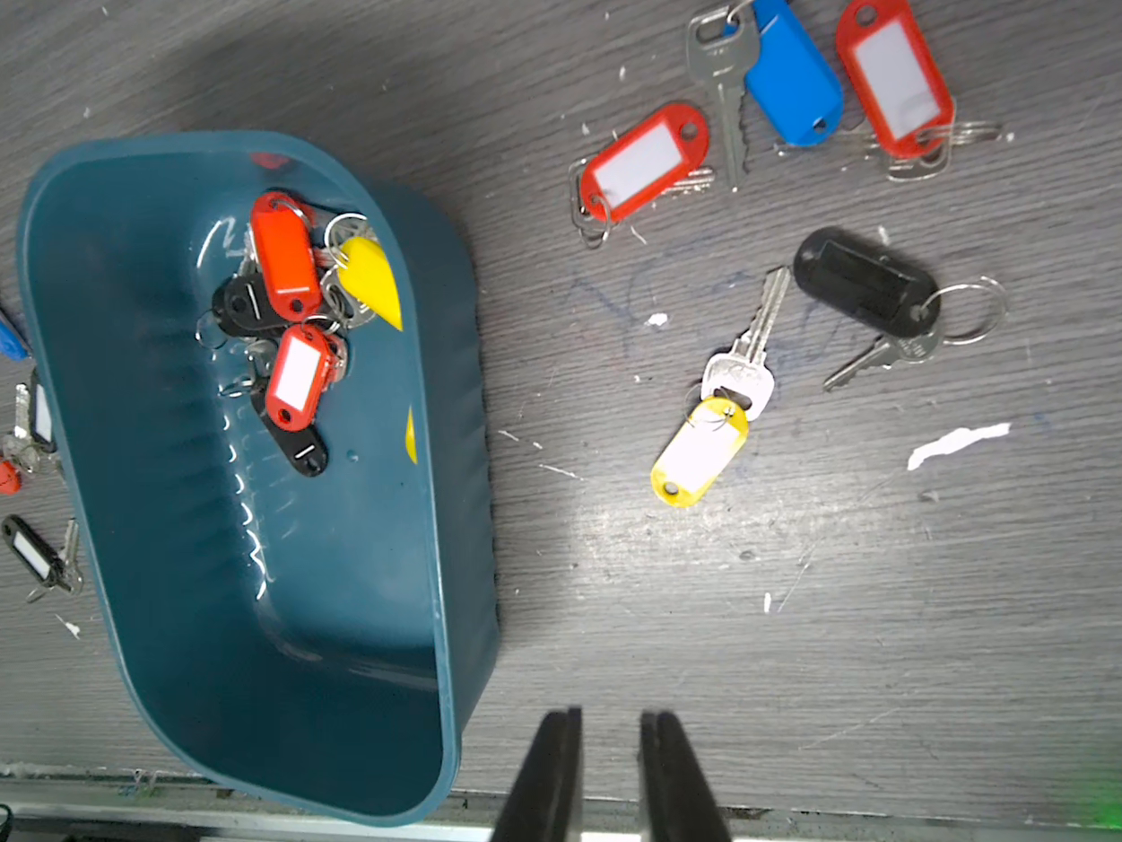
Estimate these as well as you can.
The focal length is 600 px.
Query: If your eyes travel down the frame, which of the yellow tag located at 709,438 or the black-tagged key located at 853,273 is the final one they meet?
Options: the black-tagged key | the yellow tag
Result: the yellow tag
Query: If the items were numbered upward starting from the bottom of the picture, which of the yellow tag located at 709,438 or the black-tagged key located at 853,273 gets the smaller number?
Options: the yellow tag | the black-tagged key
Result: the yellow tag
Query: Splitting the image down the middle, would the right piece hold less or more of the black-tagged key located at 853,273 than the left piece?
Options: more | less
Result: more
